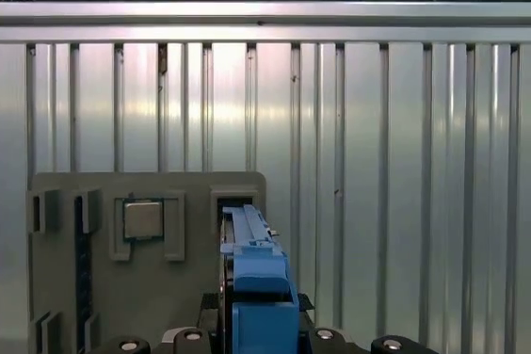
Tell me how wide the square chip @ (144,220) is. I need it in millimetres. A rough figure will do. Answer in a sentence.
From the image, the width of the square chip @ (144,220) is estimated at 32 mm.
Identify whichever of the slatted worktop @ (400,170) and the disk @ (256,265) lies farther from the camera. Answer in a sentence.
Comparing how far the slatted worktop @ (400,170) and the disk @ (256,265) are from the camera, the farther is the slatted worktop.
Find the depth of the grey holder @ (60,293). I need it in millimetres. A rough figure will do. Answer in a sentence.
From the look of it, the grey holder @ (60,293) is 332 mm from the camera.
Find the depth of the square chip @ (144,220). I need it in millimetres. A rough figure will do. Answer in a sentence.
The square chip @ (144,220) sits 321 mm from the camera.
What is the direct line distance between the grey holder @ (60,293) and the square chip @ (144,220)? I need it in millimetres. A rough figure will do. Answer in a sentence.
A string stretched from the grey holder @ (60,293) to the square chip @ (144,220) would measure 104 mm.
